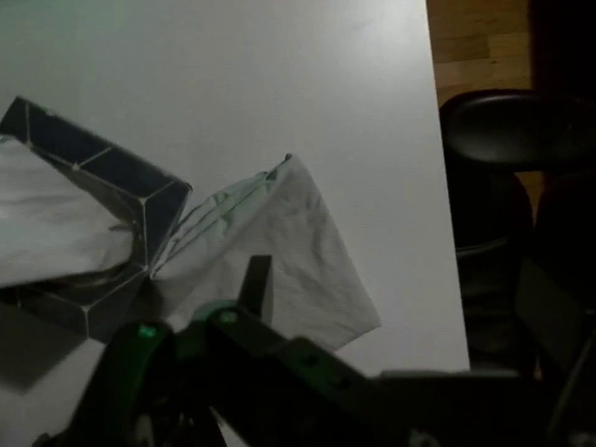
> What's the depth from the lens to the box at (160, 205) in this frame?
29.4 cm
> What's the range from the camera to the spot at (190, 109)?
41.1 cm
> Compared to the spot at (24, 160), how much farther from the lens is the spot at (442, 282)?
22.4 cm
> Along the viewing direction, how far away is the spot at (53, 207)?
27.1 cm
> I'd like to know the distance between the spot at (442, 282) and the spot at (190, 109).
31.0 cm
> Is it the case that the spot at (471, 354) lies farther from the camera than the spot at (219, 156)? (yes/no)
Yes
